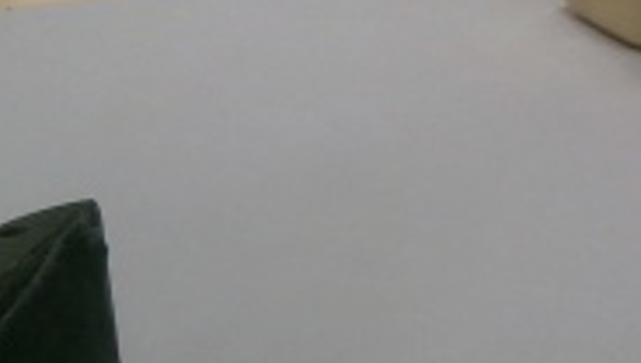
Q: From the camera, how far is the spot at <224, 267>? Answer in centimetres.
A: roughly 26.0 cm
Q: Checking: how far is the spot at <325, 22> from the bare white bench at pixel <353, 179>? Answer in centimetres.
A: roughly 15.1 cm
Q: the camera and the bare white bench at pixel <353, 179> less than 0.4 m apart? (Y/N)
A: Y
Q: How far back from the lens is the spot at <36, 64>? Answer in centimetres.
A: roughly 37.3 cm
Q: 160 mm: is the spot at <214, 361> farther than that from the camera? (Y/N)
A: Y
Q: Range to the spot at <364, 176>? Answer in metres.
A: roughly 0.308 m
